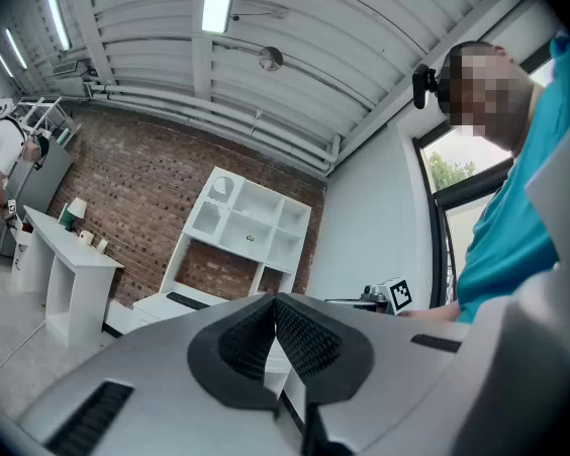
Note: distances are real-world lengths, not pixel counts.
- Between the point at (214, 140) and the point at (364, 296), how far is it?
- 2.12m
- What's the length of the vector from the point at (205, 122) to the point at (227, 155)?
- 0.50m
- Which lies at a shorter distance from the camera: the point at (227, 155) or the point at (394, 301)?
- The point at (394, 301)
